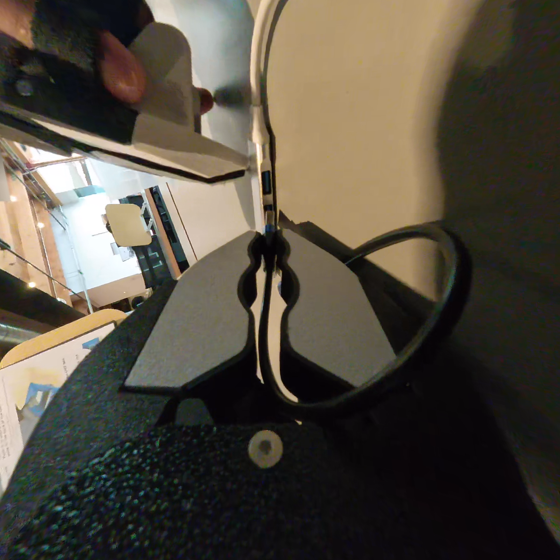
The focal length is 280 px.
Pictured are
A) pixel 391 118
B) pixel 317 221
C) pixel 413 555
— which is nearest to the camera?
pixel 413 555

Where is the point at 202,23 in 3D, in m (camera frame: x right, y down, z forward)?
(-0.045, -0.149, 0.150)

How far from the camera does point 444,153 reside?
0.065 metres

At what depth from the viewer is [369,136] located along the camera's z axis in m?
0.081

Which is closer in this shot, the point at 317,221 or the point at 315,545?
the point at 315,545

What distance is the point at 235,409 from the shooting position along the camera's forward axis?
115mm

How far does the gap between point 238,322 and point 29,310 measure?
540.2cm

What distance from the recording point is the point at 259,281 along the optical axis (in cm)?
20.5

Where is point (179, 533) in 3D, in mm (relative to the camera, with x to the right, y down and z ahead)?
(-15, 36, 42)

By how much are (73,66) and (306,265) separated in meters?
0.120

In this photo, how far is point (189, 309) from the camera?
0.082m

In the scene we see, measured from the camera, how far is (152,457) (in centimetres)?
4.9

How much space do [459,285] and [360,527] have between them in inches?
1.76

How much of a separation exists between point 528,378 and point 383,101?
0.077m

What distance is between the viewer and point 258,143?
0.422ft

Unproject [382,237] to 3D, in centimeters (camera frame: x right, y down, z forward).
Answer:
(3.2, -1.4, 9.0)

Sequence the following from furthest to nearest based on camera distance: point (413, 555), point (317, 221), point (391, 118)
point (317, 221)
point (391, 118)
point (413, 555)

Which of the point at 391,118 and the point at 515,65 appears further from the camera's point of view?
the point at 391,118

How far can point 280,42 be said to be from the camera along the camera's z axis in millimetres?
99

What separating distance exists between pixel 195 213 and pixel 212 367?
0.341 meters

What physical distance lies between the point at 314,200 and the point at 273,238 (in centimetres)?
2.7

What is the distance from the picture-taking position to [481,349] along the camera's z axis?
3.02 inches
